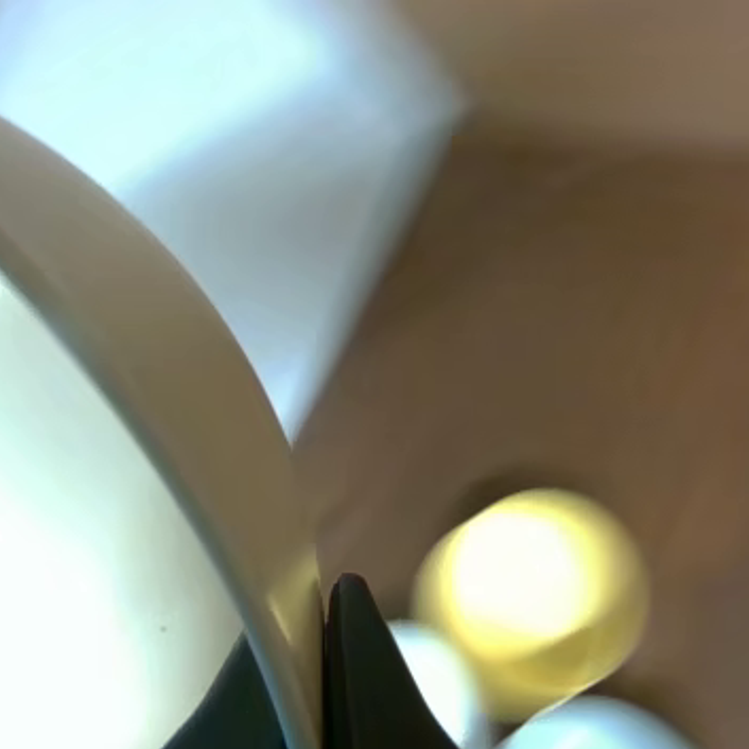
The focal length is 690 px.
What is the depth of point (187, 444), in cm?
6.7
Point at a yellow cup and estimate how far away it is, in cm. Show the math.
Position in the image: (531, 584)
Endpoints: (476, 515), (599, 677)
Apparent size = sqrt((599 - 476)^2 + (677 - 515)^2) = 203 px
Physical size ≈ 12.9 cm
Distance = focal length * physical size / apparent size = 690 * 12.9 / 203 = 43.8 cm
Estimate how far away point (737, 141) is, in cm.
46.3
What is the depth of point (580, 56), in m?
0.485
